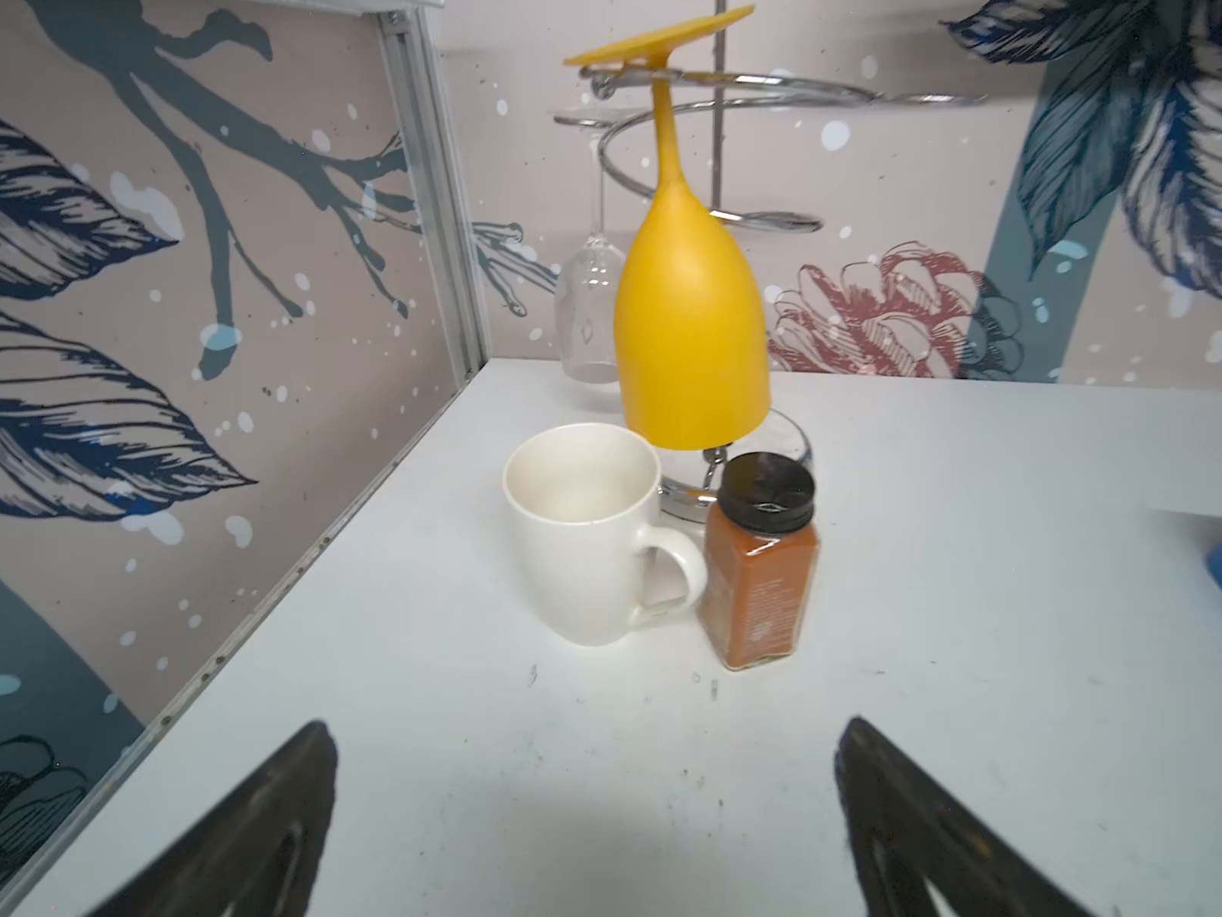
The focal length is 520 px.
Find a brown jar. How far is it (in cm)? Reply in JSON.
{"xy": [759, 523], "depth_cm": 23.0}
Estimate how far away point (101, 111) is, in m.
0.289
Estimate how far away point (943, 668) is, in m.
0.274
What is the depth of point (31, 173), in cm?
26.2
